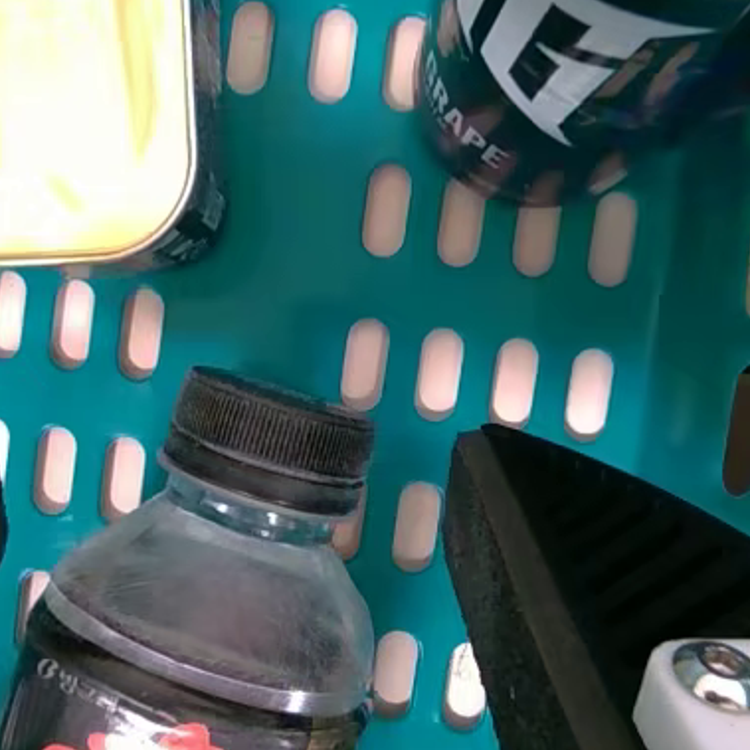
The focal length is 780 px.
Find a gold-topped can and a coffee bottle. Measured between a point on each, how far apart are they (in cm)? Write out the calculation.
Gold-topped can: at (52, 84), depth ≈ 14.0 cm
Coffee bottle: at (181, 707), depth ≈ 12.4 cm
Gap in the image plane ≈ 11.0 cm
Depth gap = 14.0 - 12.4 = 1.6 cm
Distance = sqrt(gap in the image plane^2 + depth gap^2) = sqrt(11.0^2 + 1.6^2) = 11.1 cm
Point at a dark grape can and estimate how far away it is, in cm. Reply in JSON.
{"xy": [596, 44], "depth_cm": 9.2}
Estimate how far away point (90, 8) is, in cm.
13.9
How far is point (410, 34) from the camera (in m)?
0.184
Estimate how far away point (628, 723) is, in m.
0.068
